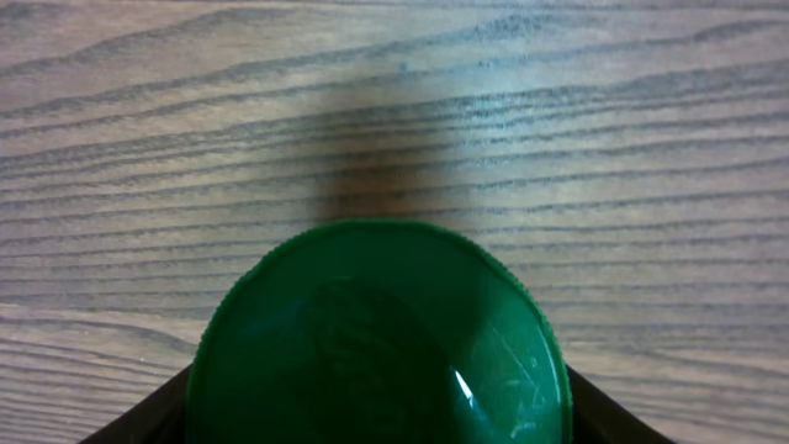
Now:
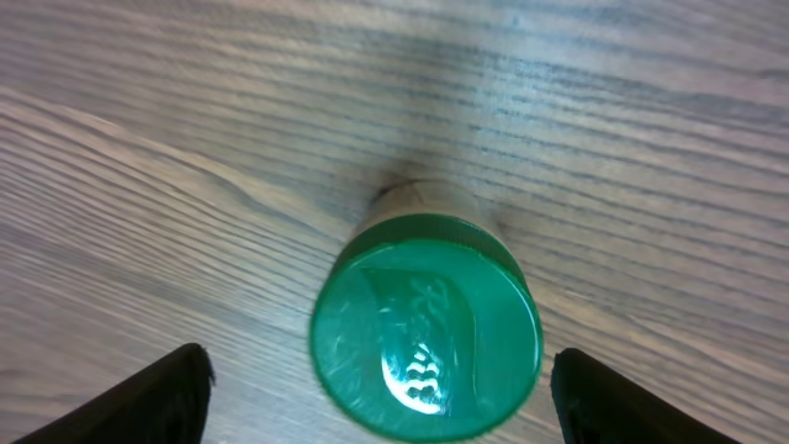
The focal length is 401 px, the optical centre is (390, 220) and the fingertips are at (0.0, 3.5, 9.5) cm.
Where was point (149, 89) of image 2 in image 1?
[38, 256]
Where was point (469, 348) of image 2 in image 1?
out of view
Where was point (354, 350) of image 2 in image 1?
out of view
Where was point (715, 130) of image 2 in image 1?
[672, 112]
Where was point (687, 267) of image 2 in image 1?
[701, 274]
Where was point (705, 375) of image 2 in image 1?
[775, 395]
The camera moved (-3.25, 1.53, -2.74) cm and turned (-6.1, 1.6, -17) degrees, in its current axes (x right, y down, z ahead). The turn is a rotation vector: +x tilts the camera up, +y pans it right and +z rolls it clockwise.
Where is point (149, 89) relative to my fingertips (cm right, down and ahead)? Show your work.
Match in image 1: (38, 256)
Lens distortion: small
Corrected for the turn = (38, 256) rotated by (6.1, -1.6, 17) degrees = (26, 104)
Disparity in x = 26 - 149 = -123 px
Pixels from centre = 26 - 390 = -364 px
Depth = (focal length × move right - pixels from centre × move ahead) / disparity = (401 × (-3.25) - (-364) × (-2.74)) / (-123) = (-1303.25 - 997.36) / (-123) = -2300.61 / (-123) = 18.7 cm
Right of the camera ≈ -11.4 cm
Down from the camera ≈ -6.2 cm
Offset = (right, down, depth) - fingertips = (-11.4, -6.2, 18.7) - (0.0, 3.5, 9.5) = (-11.4, -9.7, 9.2) cm
Would closing now pinch that exact spot? no
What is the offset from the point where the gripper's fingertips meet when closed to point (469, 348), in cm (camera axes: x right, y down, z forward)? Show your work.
Match in image 1: out of view, so can't triangulate
Depth ≈ 11.0 cm
Right of the camera = (x - centre x) × depth / focal length = (469 - 390) × 11.0 / 401 = 2.2 cm
Down from the camera = (y - centre y) × depth / focal length = (348 - 220) × 11.0 / 401 = 3.5 cm
Offset = (right, down, depth) - fingertips = (2.2, 3.5, 11.0) - (0.0, 3.5, 9.5) = (2.2, 0.0, 1.5) cm
Would closing now pinch that exact spot? maybe
